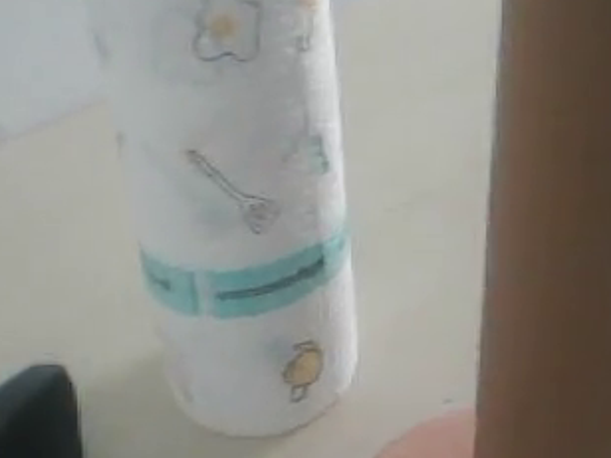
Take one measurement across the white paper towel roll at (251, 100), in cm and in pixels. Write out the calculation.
Physical size ≈ 7.7 cm
Opposite edges: (112, 112), (337, 93)
Size in the image = √((337 − 112)² + (112 − 93)²) = 226 px
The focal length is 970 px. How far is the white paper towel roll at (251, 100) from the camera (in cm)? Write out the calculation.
Distance = focal length × physical size / size in the image = 970 × 7.7 / 226 = 33.0 cm
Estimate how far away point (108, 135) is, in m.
0.61
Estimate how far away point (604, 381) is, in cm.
24.8
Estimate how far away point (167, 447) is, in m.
0.39
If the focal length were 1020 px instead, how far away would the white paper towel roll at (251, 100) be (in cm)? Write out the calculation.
Distance = focal length × physical size / size in the image = 1020 × 7.7 / 226 = 34.8 cm
